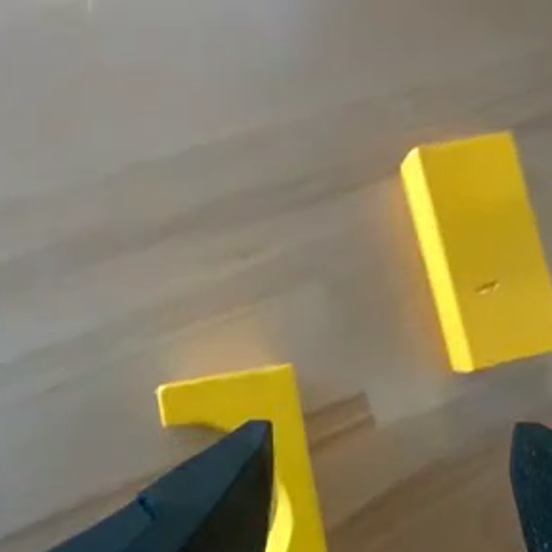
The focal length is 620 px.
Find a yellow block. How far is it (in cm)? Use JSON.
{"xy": [470, 209], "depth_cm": 16.4}
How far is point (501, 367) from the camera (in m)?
0.179
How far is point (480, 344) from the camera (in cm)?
16.3
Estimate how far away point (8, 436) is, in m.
0.157
